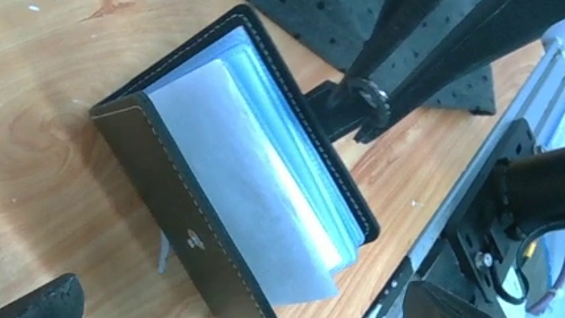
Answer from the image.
[request] Tell me which way, left or right, the TCP should go for the card holder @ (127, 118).
[reply] Left
[request] In the approach direction, what's the distance between the fingertips and the card holder in cm? Roughly is fine.
[reply] 6 cm
